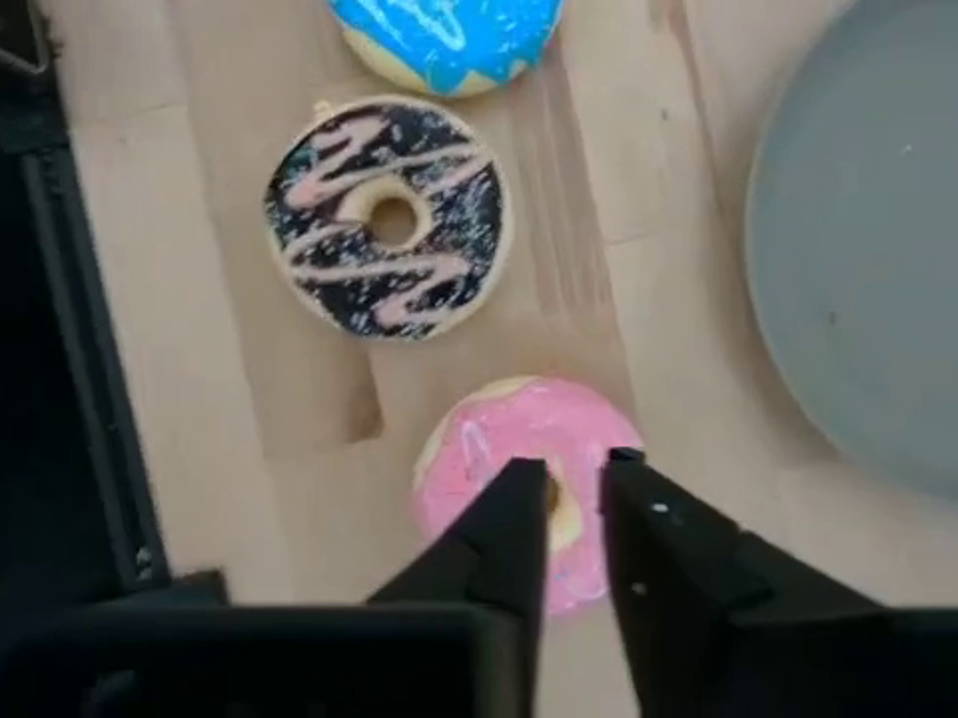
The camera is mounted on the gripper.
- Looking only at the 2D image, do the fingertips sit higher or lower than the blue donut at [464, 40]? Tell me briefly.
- In the 2D image, the fingertips appear lower than the blue donut at [464, 40].
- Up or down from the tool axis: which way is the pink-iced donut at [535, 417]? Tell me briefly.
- It's down in the gripper's frame.
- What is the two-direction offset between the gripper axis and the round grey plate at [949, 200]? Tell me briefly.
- The gripper should go 15.0 centimetres right and 2.9 centimetres up.
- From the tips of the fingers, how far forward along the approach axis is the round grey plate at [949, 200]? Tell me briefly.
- 14.6 centimetres in the pointing direction.
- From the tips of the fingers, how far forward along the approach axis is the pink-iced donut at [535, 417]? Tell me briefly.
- 10.1 centimetres in the pointing direction.
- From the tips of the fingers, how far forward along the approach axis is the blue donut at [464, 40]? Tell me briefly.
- 13.7 centimetres in the pointing direction.
